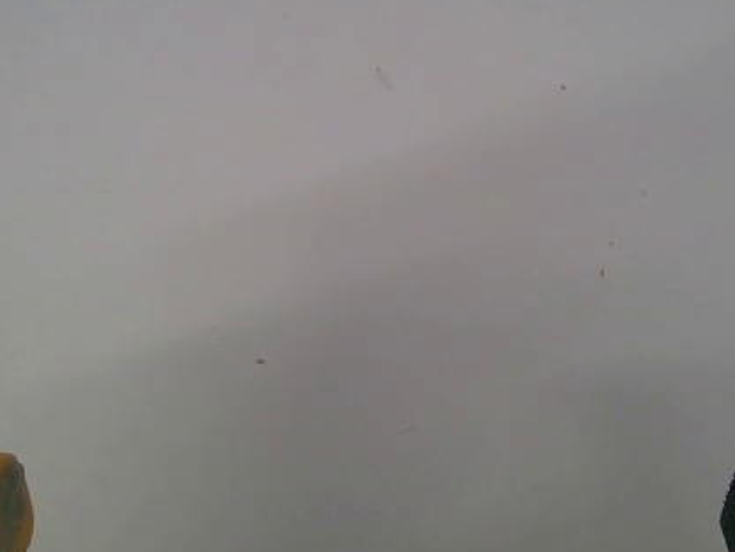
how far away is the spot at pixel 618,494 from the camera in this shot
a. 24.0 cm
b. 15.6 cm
b
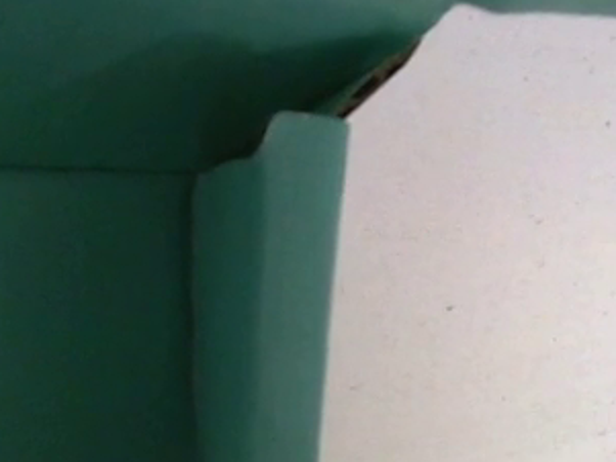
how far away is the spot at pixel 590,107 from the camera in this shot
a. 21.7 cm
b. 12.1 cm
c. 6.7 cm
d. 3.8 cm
b
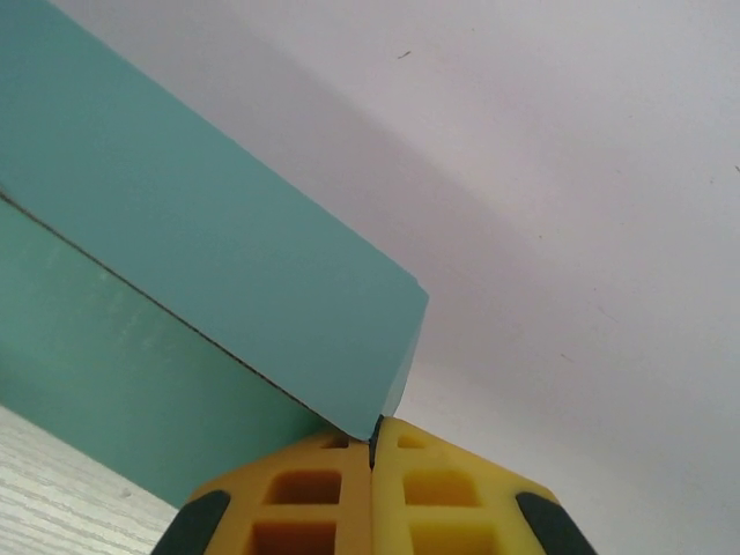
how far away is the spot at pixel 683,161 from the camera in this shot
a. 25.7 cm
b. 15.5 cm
a
